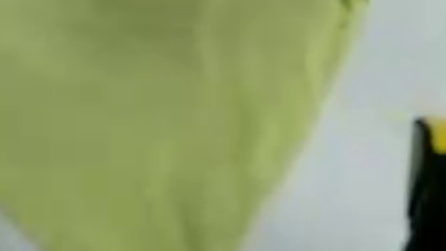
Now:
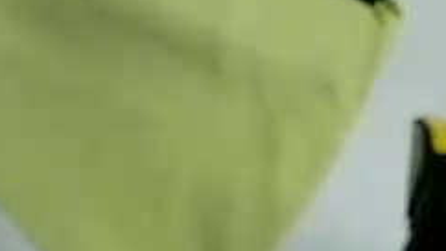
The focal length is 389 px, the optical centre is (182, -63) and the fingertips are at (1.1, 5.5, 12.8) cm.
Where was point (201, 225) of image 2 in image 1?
[180, 209]
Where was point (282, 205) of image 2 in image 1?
[256, 187]
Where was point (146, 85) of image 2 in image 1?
[129, 78]
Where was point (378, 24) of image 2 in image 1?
[345, 9]
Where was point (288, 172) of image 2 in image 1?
[261, 155]
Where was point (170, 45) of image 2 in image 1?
[150, 38]
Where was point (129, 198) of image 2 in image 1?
[115, 187]
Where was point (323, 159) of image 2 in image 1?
[293, 141]
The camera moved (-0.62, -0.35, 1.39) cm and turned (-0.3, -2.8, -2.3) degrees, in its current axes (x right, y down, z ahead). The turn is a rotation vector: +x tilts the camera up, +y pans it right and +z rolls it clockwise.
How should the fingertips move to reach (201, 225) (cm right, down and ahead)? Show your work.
Same point in image 1: (180, 209)
Lens distortion: too large to triangulate
Depth ≈ 14.4 cm
Right of the camera ≈ 0.9 cm
Down from the camera ≈ 13.3 cm
Offset = (right, down, depth) - fingertips = (0.9, 13.3, 14.4) - (1.1, 5.5, 12.8) = (-0.2, 7.8, 1.6) cm
Between the fingers? no
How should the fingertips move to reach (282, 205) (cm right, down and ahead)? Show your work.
Same point in image 1: (256, 187)
Lens distortion: too large to triangulate
Depth ≈ 14.6 cm
Right of the camera ≈ 4.7 cm
Down from the camera ≈ 12.6 cm
Offset = (right, down, depth) - fingertips = (4.7, 12.6, 14.6) - (1.1, 5.5, 12.8) = (3.6, 7.1, 1.8) cm
Between the fingers? no
